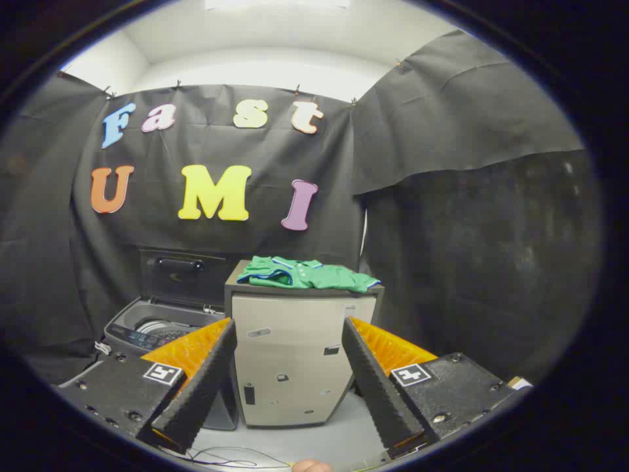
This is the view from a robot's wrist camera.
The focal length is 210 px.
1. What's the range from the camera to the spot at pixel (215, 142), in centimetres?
90.2
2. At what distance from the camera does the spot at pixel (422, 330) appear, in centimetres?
65.1
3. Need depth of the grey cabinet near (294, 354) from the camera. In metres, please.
0.464
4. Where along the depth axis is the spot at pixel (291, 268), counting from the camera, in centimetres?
58.5
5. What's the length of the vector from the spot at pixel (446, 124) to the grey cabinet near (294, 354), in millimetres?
917
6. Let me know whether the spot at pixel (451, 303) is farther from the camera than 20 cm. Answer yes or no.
yes
